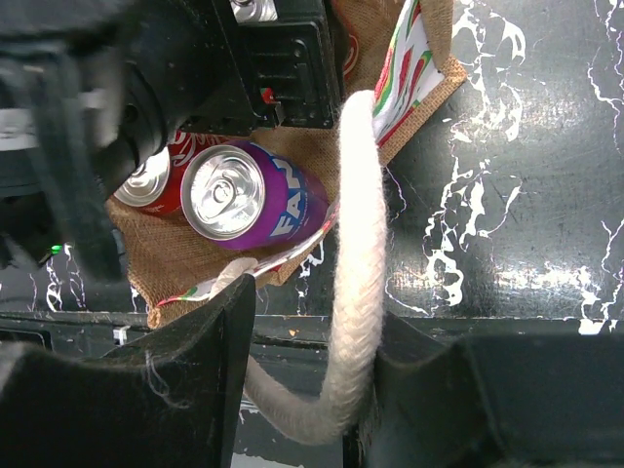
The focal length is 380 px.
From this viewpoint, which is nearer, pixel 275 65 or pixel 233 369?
pixel 233 369

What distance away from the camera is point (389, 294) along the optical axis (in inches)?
12.09

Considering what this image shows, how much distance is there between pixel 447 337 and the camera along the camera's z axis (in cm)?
30.3

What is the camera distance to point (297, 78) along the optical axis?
0.169 meters

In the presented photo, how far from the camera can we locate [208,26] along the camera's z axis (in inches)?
5.77

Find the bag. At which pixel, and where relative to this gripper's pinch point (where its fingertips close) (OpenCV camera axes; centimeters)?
(176, 253), offset (-7.7, -0.7, 9.0)

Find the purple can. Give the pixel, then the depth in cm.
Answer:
(249,200), 21.1 cm

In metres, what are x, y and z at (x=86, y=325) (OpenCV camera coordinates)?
(-0.267, 0.103, 0.448)

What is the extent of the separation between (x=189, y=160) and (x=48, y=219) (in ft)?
0.436

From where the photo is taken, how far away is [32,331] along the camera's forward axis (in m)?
0.482

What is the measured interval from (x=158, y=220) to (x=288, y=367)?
0.184 metres

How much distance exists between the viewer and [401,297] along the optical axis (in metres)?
0.304

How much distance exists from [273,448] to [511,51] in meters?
0.387

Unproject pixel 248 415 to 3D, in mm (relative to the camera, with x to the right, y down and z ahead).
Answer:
(-63, 174, 372)

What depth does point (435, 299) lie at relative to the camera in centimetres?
29.5

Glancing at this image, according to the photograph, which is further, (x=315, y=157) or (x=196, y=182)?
(x=315, y=157)

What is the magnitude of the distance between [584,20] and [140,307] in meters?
0.448

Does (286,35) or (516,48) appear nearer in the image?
(286,35)

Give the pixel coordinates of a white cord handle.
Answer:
(356, 245)

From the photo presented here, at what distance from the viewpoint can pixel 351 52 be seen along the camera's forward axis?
10.63 inches
